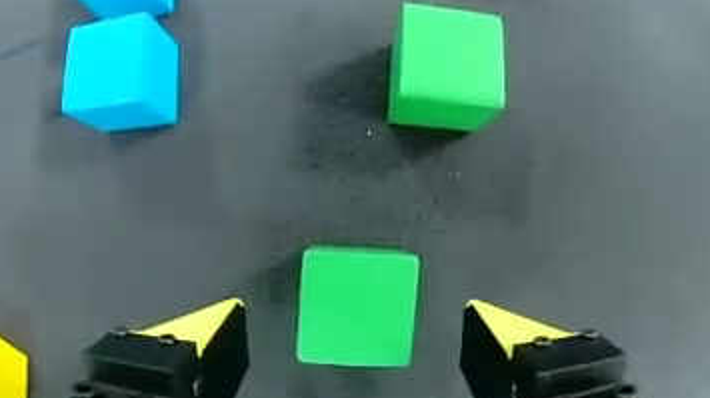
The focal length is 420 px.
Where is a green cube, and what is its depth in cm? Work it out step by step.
Location: (359, 291)
Opposite edges: (301, 303), (415, 310)
Size in pixels = √((415 - 301)² + (310 - 303)²) = 114 px
True size ≈ 2.9 cm
Depth = focal length × true size / size in pixels = 420 × 2.9 / 114 = 10.7 cm
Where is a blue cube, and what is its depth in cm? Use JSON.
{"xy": [123, 61], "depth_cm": 11.2}
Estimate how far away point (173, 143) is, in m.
0.138
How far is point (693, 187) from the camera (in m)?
0.139
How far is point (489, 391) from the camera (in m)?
0.087
